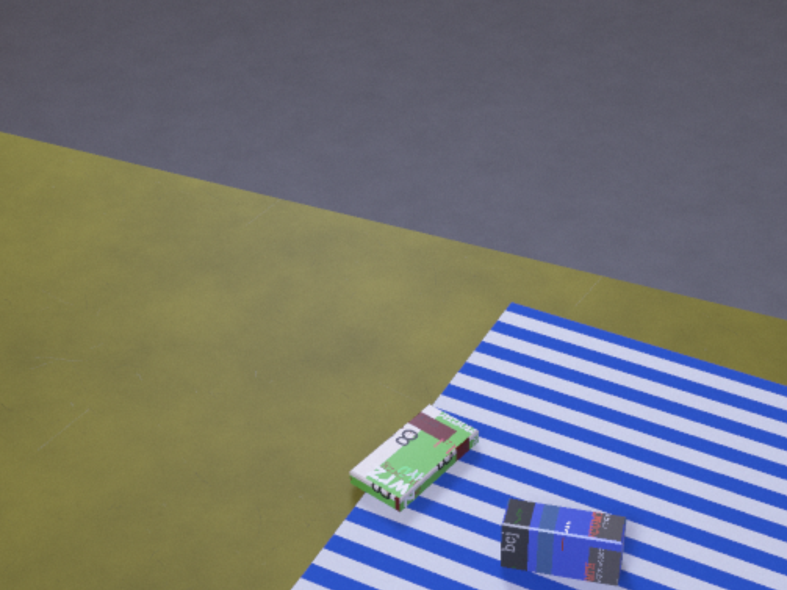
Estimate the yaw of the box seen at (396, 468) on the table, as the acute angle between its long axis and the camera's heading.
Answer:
41°
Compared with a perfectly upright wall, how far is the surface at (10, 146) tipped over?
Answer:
90°
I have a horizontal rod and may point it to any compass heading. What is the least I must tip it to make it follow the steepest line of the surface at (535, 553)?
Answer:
90°
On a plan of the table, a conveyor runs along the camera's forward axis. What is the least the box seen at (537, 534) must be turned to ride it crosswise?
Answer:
15°
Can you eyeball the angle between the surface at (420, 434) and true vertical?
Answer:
90°
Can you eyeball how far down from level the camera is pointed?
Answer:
38°
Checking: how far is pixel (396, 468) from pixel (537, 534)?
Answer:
0.092 metres
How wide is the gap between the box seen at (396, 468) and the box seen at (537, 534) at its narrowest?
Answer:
0.052 metres
